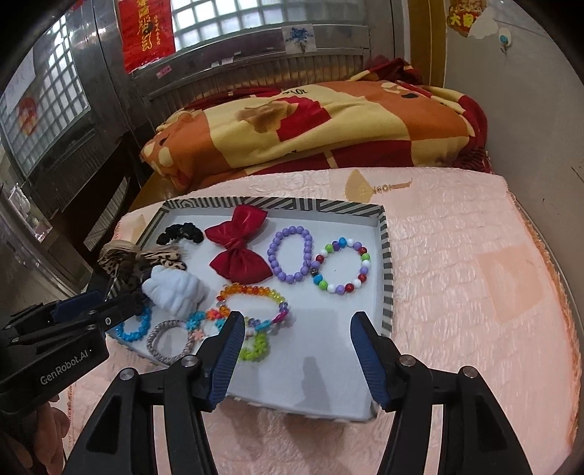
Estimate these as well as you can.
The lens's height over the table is 8in.
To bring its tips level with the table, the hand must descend 3in.
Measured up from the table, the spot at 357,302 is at 0in.
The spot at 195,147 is 4in above the table.
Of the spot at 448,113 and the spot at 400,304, the spot at 400,304 is lower.
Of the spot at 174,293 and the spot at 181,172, the spot at 174,293 is lower.
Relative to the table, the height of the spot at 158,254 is 1in.
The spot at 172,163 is 3in above the table.
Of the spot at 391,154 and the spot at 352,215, the spot at 352,215 is lower.
